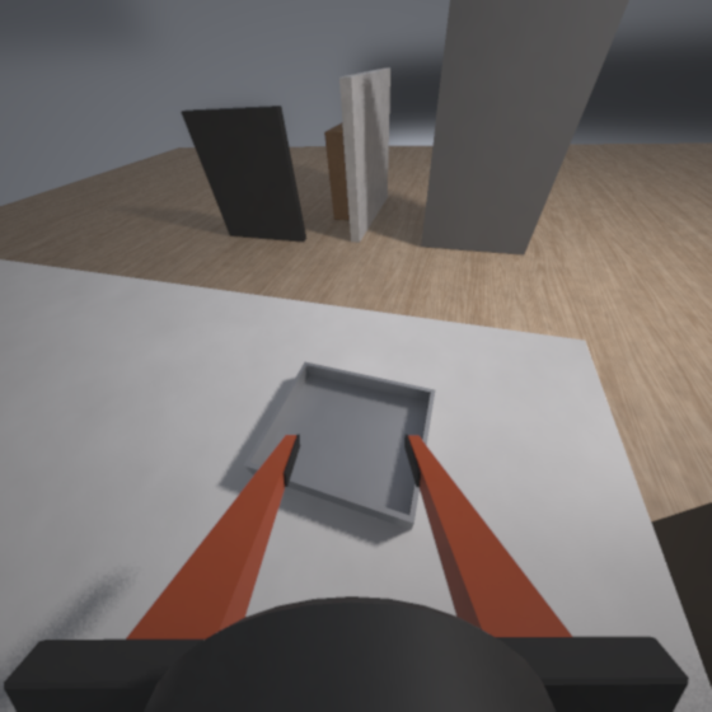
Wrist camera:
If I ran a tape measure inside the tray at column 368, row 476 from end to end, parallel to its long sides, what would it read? 11.3 centimetres
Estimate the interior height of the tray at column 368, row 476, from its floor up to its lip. 1.5 centimetres
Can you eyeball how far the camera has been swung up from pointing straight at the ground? 43°
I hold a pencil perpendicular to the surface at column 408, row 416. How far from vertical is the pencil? 0°
